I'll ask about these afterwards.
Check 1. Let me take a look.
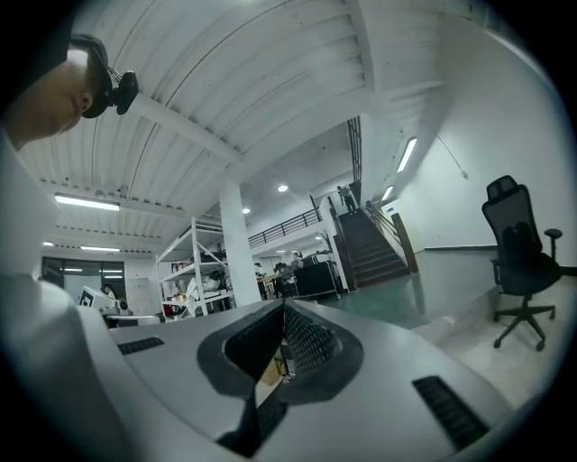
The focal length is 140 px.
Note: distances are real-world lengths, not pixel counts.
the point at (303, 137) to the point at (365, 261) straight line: 3.23 meters
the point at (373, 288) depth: 2.36 meters
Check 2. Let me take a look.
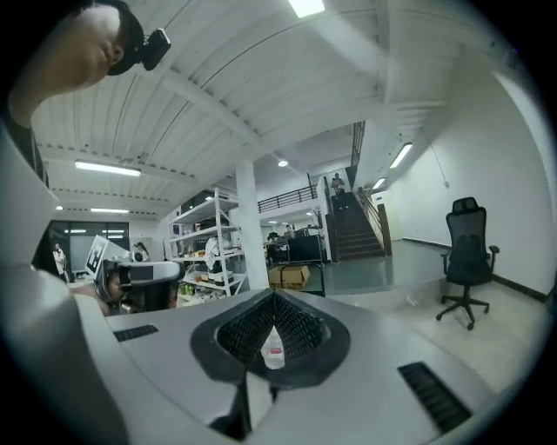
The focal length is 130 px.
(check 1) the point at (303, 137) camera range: 1.54 meters
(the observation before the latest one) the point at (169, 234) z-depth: 3.22 meters
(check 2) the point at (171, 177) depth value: 2.41 meters
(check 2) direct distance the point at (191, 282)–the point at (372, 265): 3.64 meters
